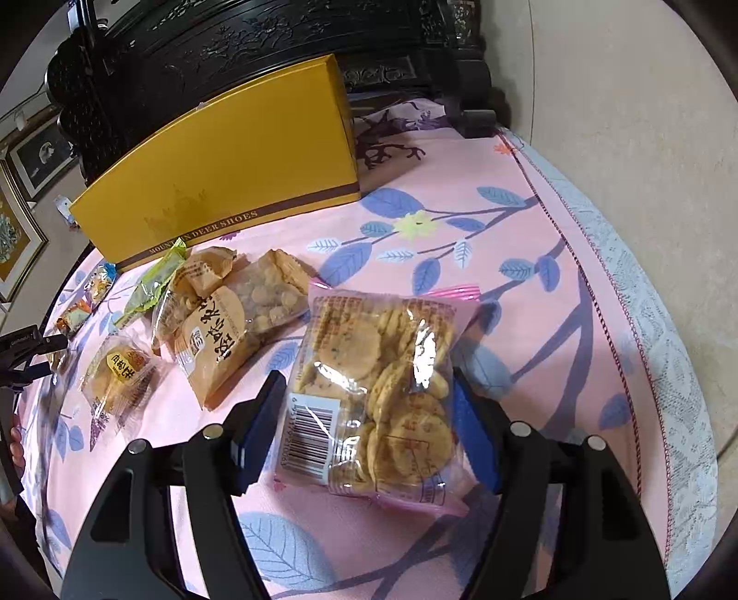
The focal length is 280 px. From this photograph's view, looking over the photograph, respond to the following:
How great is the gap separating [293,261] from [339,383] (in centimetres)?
9.0

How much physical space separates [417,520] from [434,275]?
0.130 metres

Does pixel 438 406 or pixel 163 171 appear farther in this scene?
pixel 163 171

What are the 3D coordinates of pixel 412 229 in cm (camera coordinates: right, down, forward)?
(3.2, -5.2, 19.5)

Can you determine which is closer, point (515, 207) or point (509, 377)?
point (509, 377)

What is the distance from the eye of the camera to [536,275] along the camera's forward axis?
5.92 inches

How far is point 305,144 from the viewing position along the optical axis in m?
0.184

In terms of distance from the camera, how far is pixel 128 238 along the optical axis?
0.224 m

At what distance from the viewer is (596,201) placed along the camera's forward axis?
0.593 feet

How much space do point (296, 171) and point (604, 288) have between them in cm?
23.6

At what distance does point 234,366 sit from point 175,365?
0.058 metres

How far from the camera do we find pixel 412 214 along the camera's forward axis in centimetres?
20.5

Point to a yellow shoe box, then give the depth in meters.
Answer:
(230, 175), 0.195 meters

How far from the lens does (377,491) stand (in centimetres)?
8.2

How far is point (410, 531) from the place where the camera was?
8.5cm

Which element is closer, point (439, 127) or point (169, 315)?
point (169, 315)

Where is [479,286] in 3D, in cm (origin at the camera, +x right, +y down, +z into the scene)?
(6.5, -0.9, 15.4)

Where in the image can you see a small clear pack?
[120,369]

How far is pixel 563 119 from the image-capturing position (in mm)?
188
